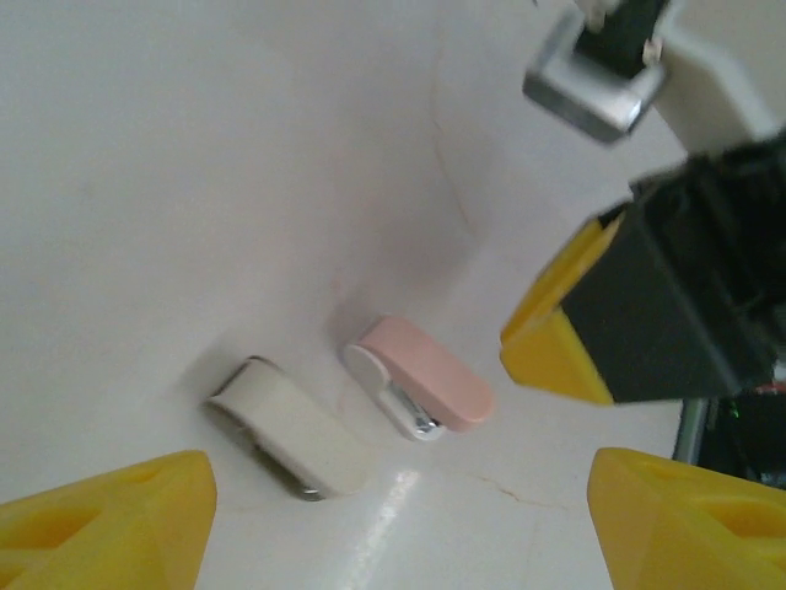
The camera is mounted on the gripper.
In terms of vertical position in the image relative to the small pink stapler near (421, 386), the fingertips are further down.
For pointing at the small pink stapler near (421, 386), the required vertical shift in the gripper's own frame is down.
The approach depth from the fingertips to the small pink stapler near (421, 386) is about 99 mm.
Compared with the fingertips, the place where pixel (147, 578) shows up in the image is lower.
